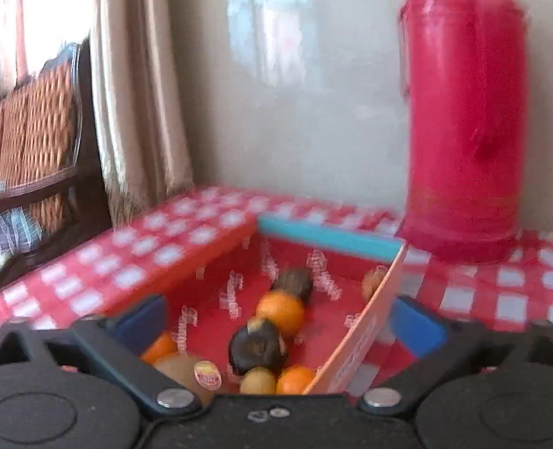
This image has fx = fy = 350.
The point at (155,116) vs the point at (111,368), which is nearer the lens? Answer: point at (111,368)
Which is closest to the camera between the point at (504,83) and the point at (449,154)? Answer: point at (504,83)
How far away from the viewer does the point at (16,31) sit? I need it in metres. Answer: 1.318
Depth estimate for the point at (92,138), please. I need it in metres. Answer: 0.748
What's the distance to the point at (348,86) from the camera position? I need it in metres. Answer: 0.508
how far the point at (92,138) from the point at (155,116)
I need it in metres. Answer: 0.213
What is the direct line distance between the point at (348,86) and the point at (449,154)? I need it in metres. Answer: 0.244
